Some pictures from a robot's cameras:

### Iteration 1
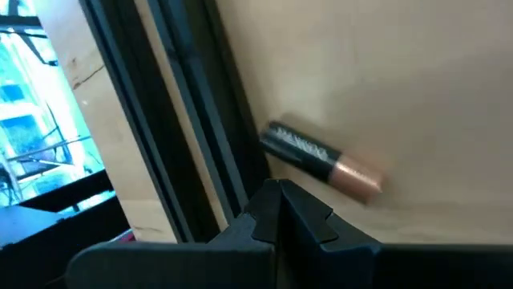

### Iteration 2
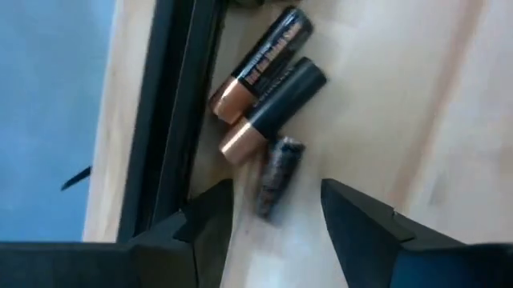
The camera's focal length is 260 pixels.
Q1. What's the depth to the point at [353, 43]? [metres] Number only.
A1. 0.103

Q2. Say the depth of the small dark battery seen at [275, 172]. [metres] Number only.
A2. 0.104

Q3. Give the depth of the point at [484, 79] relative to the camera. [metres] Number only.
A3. 0.102

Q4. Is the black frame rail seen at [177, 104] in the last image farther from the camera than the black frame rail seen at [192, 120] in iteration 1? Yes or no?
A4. No

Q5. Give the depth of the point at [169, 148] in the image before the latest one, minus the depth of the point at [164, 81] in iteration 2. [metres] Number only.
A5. 0.060

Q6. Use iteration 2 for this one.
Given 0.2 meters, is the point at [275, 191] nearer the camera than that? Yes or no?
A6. Yes

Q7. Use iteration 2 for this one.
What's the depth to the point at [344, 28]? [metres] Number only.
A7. 0.102

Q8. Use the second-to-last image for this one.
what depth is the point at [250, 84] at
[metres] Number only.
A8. 0.119

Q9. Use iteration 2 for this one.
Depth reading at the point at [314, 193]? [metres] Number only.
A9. 0.115

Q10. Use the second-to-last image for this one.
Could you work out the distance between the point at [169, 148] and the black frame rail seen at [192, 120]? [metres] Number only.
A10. 0.038

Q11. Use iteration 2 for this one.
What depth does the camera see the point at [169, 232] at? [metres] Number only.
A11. 0.061

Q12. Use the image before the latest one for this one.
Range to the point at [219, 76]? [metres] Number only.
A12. 0.116

